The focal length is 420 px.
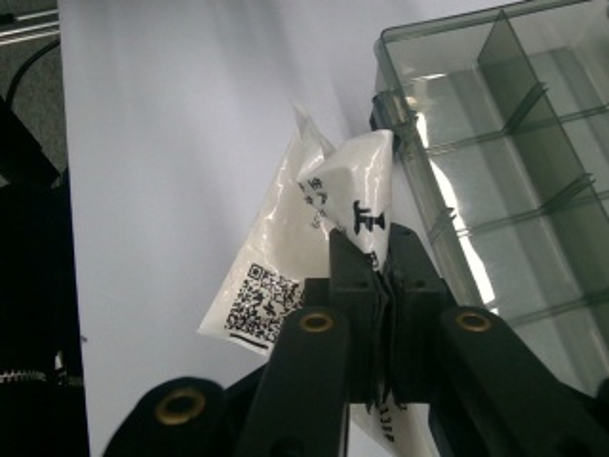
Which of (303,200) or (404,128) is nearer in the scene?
(303,200)

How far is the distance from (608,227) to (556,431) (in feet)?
0.510

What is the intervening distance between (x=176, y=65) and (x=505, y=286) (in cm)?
21.7

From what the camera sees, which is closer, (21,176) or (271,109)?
(271,109)

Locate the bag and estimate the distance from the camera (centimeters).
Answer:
(313, 238), 9.7 centimeters

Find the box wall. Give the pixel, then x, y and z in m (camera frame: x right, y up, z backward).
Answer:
(398, 105), at (0.043, 0.056, -0.188)

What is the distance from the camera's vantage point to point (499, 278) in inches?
7.68

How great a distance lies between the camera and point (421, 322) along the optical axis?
7.6 cm

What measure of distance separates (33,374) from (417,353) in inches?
7.90

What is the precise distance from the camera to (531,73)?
0.188 metres

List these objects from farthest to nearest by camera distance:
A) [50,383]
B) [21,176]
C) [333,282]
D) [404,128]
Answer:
[21,176]
[50,383]
[404,128]
[333,282]

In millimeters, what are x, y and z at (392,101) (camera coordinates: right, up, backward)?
(41, 59, -190)

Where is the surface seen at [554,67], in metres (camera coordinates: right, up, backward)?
(0.147, 0.094, -0.231)

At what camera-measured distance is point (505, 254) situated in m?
0.199

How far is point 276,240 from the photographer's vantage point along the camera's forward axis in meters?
0.098

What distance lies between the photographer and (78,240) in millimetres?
215

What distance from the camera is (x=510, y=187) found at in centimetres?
21.0

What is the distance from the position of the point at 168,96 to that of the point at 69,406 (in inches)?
6.69

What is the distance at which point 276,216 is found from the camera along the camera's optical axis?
98mm
